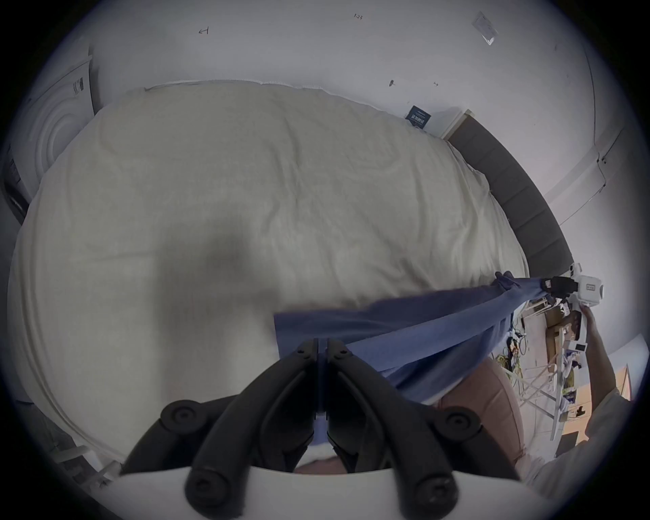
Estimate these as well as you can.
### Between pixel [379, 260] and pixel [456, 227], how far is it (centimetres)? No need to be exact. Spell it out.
thirty-four centimetres

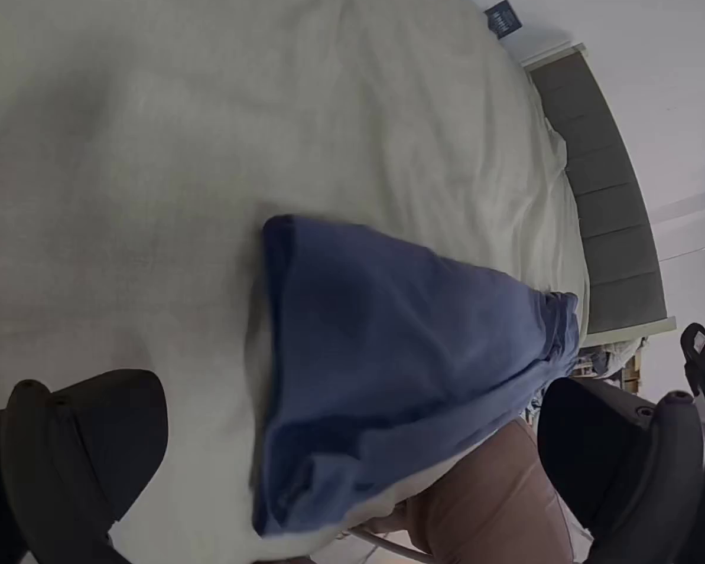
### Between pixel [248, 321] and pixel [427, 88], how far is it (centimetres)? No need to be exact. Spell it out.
twenty-nine centimetres

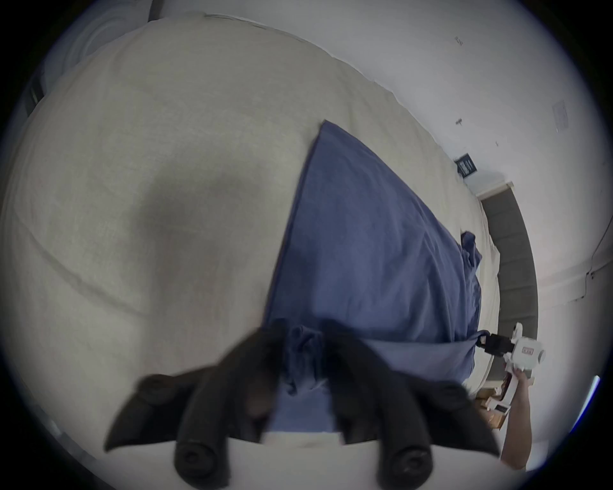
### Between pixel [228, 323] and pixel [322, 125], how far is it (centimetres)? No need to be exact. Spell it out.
twenty-four centimetres

